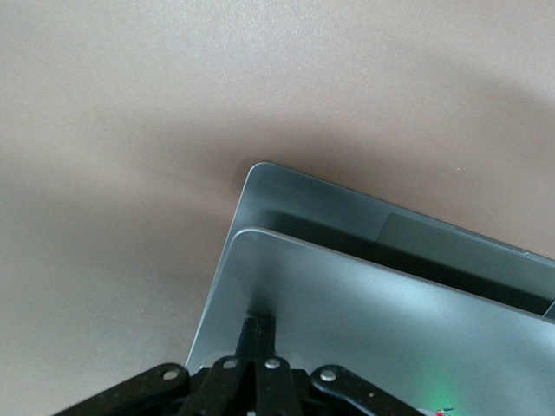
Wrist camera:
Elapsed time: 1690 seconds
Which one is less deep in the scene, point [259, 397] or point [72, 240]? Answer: point [259, 397]
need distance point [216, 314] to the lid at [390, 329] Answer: 3.9 inches
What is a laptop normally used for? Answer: It is used for computing tasks such as writing, browsing the web and running programs.
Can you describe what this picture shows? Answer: A partly open silver laptop lies on a plain pale surface, with a black gripper reaching in from the bottom edge.
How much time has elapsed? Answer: 1690 seconds
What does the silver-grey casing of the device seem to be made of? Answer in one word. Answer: Metal
